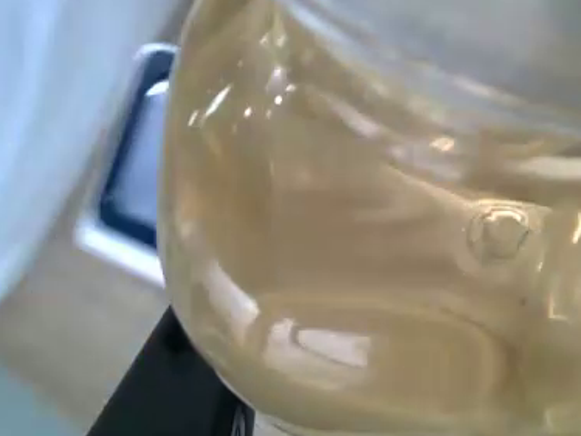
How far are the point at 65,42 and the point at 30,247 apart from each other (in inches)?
5.09

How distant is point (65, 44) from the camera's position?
0.289 meters

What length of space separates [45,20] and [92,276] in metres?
0.143

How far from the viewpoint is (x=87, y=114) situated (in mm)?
316

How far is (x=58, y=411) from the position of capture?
0.301 metres

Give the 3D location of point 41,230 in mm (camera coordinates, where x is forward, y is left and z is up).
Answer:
(336, 153, -8)

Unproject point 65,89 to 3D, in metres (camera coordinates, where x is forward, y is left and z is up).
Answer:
(0.297, 0.122, 0.071)

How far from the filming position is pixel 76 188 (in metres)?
0.341

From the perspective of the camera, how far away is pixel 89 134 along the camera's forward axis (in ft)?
1.068

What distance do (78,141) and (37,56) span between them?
2.21 inches

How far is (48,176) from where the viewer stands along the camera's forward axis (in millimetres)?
316

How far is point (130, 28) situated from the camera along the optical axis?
31.9cm

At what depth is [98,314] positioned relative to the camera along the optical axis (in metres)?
0.310

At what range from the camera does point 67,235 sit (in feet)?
1.104

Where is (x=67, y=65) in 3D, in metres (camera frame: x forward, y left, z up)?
(0.293, 0.120, 0.083)

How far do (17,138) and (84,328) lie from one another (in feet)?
0.365

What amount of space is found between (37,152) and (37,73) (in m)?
0.044

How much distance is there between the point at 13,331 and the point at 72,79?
0.157m
